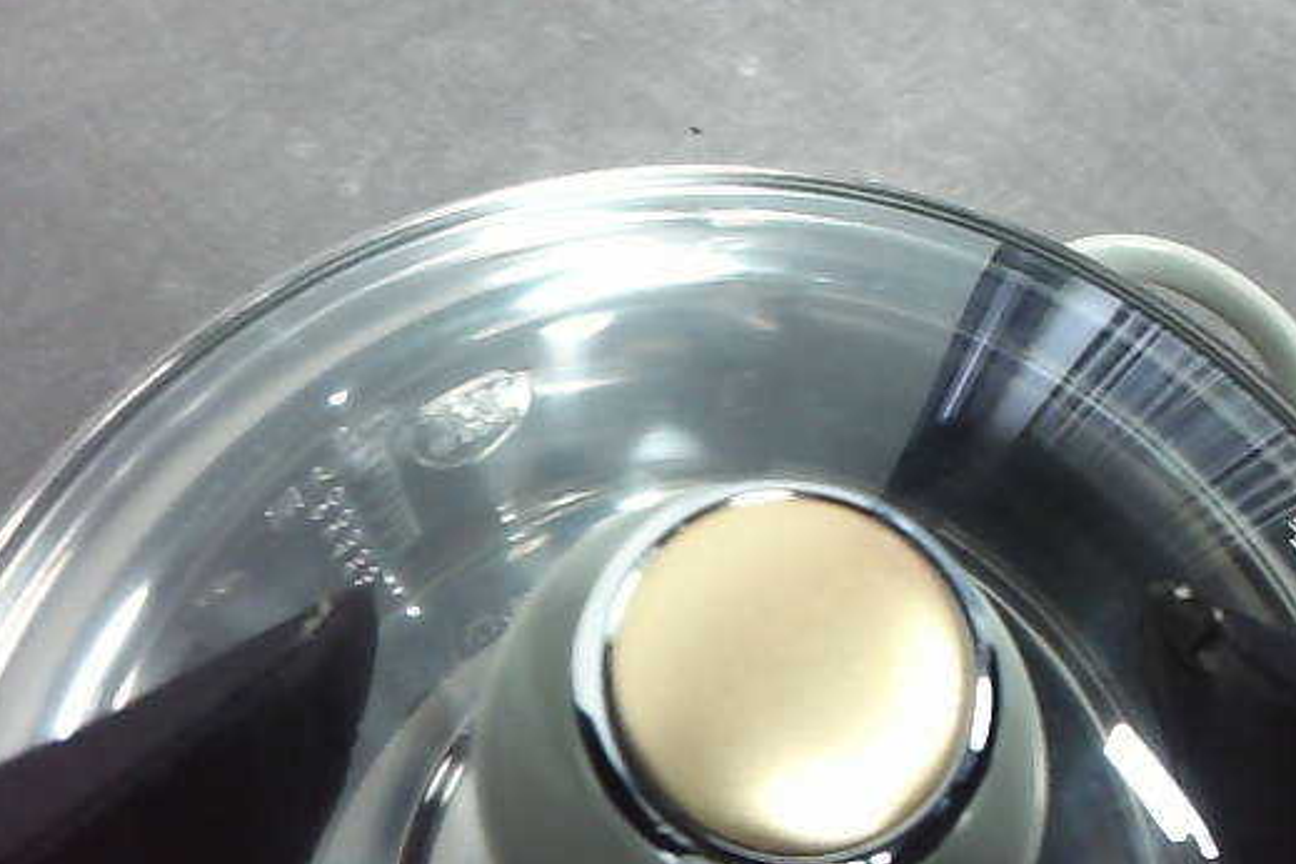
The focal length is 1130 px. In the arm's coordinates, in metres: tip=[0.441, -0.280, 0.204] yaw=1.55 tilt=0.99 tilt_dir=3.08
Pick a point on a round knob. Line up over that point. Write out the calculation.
Round knob: at (790, 667)
Where the gripper would land: (761, 617)
Gap right in the picture ≈ 0.003 m
Gap up in the picture ≈ -0.007 m
Picture right, in the arm's axes = (cos(yaw), sin(yaw)) = (cos(1.55), sin(1.55)) = (0.021, 1.000)
Picture up, in the arm's axes = (-sin(yaw), cos(yaw)) = (-1.000, 0.021)
Move = gap right × picture right + gap up × picture up = 0.003 × (0.021, 1.000) + (-0.007) × (-1.000, 0.021) = (0.007, 0.003) m
Target = tip + move = (0.441, -0.280) + (0.007, 0.003) = (0.448, -0.277) m
Distance to move = √(0.007² + 0.003²) = 0.008 m
Lined up already (within 0.02 m)? 0.008 < 0.02, so yes
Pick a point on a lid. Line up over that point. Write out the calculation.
Lid: at (540, 360)
Where the gripper would land: (761, 617)
Gap right in the picture ≈ -0.040 m
Gap up in the picture ≈ 0.079 m
Picture right, in the arm's axes = (cos(yaw), sin(yaw)) = (cos(1.55), sin(1.55)) = (0.021, 1.000)
Picture up, in the arm's axes = (-sin(yaw), cos(yaw)) = (-1.000, 0.021)
Move = gap right × picture right + gap up × picture up = -0.040 × (0.021, 1.000) + 0.079 × (-1.000, 0.021) = (-0.080, -0.038) m
Target = tip + move = (0.441, -0.280) + (-0.080, -0.038) = (0.361, -0.318) m
Distance to move = √((-0.080)² + (-0.038)²) = 0.089 m
Lined up already (within 0.02 m)? 0.089 ≥ 0.02, so no
